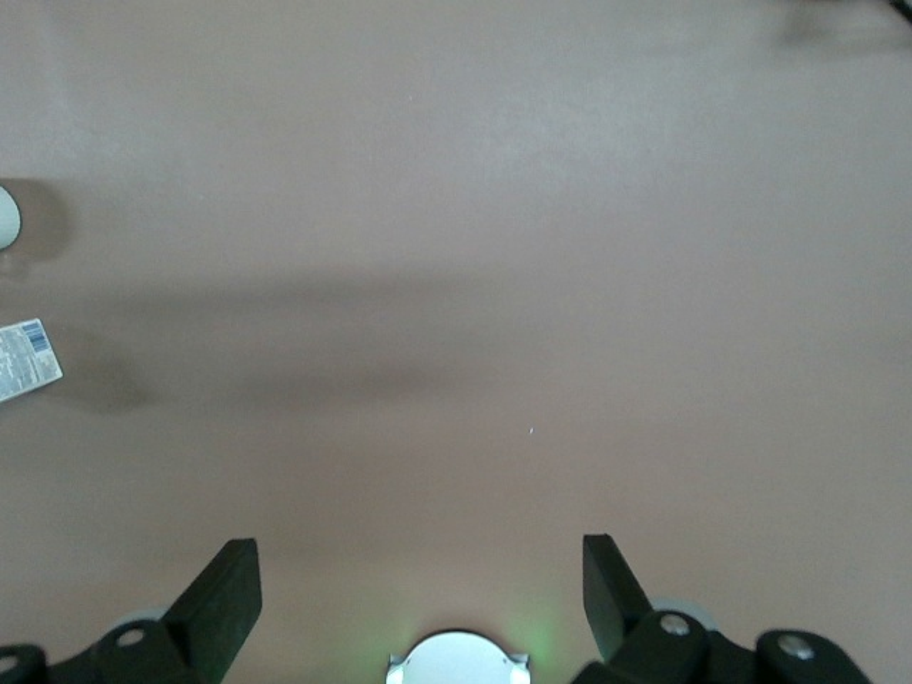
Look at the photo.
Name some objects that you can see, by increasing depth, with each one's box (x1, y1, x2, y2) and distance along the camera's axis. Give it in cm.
1. white round object: [0, 187, 21, 249], 57.4 cm
2. white box with barcode: [0, 319, 63, 402], 59.6 cm

